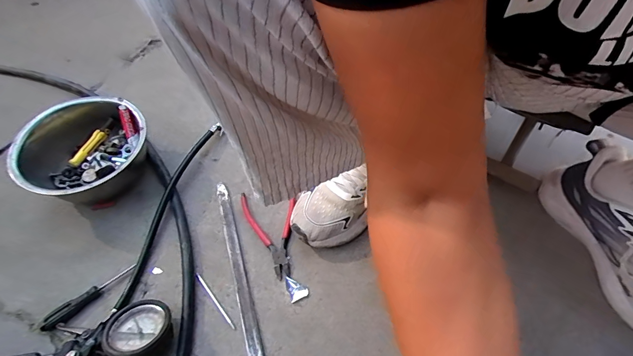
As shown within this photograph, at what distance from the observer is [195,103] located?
68.2cm

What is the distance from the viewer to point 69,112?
0.556 m

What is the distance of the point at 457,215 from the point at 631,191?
1.114 feet

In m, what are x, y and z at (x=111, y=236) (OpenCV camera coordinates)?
(-0.295, 0.084, 0.509)

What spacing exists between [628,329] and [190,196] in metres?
0.613

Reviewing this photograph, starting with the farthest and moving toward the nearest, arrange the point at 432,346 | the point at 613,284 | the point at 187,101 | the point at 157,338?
the point at 187,101 > the point at 613,284 > the point at 157,338 > the point at 432,346

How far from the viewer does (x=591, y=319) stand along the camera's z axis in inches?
17.50

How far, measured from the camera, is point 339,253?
50.6 cm

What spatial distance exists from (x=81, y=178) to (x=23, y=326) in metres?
0.207

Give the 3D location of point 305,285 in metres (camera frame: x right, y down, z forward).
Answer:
(-0.015, 0.146, 0.479)

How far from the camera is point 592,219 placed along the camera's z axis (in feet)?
1.522

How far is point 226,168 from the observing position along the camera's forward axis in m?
0.589

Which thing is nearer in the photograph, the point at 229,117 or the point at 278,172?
the point at 229,117

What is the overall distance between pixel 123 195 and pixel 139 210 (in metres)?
0.038

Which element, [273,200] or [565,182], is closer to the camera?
[273,200]

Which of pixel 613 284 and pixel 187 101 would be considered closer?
pixel 613 284

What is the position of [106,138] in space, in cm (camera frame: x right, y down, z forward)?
(-33.5, -6.3, 56.3)

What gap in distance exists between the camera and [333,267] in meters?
0.496

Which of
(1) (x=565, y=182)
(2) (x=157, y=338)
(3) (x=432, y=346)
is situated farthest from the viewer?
(1) (x=565, y=182)

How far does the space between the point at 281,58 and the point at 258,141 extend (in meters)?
0.106

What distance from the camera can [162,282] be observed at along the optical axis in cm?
47.9

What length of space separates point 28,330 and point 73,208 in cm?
16.5

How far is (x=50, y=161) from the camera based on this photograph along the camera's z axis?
55.0cm
